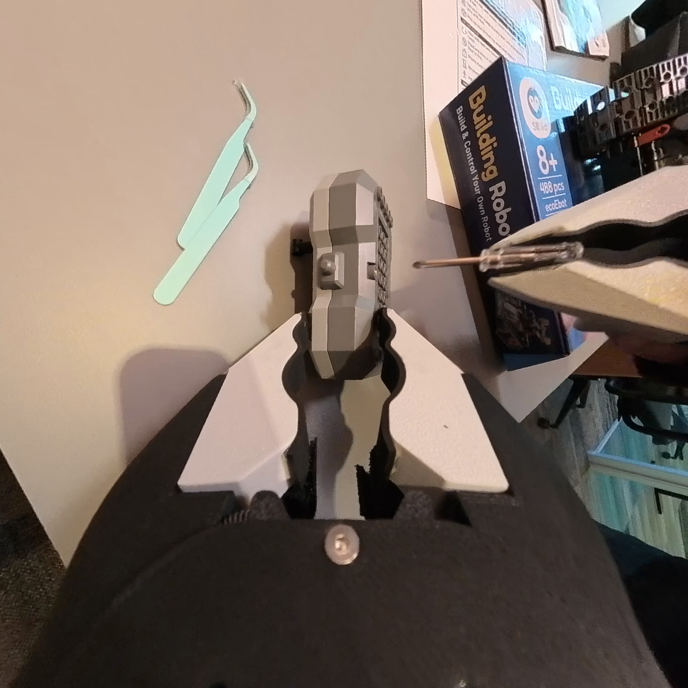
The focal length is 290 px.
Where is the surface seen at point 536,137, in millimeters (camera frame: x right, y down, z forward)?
(147, -158, 220)

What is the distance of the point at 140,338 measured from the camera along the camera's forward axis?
0.135m

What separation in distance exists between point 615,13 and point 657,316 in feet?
2.523

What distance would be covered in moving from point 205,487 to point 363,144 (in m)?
0.230

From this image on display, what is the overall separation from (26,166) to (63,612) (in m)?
0.159

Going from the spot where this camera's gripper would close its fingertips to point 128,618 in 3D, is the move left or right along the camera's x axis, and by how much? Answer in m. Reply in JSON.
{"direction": "left", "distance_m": 0.031}

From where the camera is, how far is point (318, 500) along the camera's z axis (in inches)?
7.06

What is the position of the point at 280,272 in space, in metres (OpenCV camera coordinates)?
(-0.038, -0.042, 0.172)

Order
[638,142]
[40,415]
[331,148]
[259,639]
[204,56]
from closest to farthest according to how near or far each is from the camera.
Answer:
1. [259,639]
2. [40,415]
3. [204,56]
4. [331,148]
5. [638,142]

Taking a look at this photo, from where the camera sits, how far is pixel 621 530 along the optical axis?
2414 mm

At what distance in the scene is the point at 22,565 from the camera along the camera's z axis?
2.052 feet

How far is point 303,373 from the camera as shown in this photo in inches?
4.33

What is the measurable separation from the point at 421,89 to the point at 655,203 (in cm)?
21.8

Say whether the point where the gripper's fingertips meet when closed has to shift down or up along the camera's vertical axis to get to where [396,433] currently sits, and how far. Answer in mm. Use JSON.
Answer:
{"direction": "down", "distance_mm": 38}

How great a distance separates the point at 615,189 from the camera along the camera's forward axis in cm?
10.9

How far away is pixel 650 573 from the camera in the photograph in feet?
0.744

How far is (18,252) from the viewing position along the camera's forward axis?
0.115m

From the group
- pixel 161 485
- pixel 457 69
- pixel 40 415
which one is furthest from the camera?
pixel 457 69

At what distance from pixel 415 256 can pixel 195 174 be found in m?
0.157

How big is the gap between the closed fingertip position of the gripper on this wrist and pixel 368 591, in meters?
0.120

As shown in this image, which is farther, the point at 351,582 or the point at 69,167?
the point at 69,167

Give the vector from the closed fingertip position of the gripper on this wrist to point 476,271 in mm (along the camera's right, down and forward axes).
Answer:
(123, -52, 117)

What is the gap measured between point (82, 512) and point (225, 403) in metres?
0.103

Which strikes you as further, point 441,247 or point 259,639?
point 441,247

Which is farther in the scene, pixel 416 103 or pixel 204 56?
pixel 416 103

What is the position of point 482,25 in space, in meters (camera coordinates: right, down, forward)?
(0.137, -0.315, 0.285)

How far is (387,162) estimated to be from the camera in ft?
0.714
